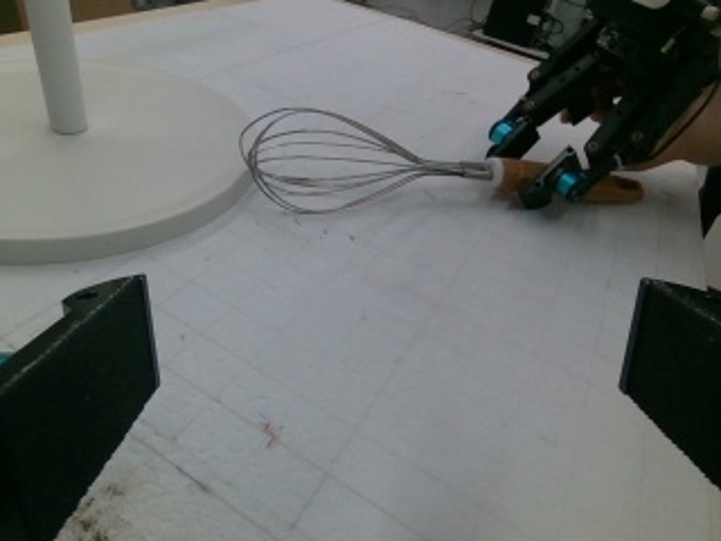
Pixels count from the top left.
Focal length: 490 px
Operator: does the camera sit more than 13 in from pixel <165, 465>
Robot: no
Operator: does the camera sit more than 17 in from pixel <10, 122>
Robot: no
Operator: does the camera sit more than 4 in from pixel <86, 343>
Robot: no
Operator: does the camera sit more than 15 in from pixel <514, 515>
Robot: no
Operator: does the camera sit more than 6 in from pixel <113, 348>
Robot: no
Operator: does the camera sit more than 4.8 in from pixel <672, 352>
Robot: no
